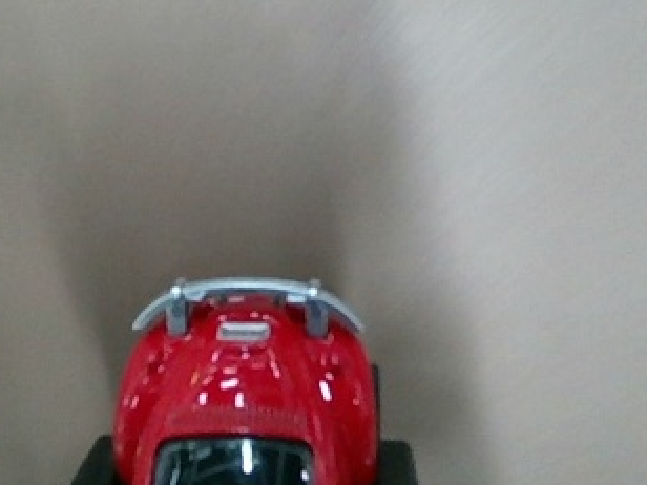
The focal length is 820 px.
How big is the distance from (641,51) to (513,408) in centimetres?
8.6

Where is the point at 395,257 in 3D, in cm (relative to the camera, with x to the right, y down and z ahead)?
(1.6, 0.3, 18.5)

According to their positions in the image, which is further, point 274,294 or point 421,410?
point 421,410

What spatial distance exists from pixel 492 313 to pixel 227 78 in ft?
0.263

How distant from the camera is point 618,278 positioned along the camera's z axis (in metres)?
0.187

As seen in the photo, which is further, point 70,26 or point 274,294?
point 70,26

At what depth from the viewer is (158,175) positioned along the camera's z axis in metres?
0.181

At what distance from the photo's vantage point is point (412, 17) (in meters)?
0.177

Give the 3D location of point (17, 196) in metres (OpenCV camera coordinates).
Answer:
(-0.069, -0.010, 0.181)

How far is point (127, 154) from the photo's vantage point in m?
0.180

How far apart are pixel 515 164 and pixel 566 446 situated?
0.220ft

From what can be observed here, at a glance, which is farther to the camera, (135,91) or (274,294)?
(135,91)

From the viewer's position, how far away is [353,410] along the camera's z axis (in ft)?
0.471

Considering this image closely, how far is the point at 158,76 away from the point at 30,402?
80mm

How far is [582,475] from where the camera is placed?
19.4 cm

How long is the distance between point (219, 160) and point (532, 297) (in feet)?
0.255

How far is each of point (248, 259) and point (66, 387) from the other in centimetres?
5.2

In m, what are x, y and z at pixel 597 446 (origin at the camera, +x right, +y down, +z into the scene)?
(0.064, 0.047, 0.193)

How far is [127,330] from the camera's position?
186mm

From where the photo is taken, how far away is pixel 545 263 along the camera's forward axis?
7.34 inches

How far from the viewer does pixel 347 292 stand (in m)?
0.186
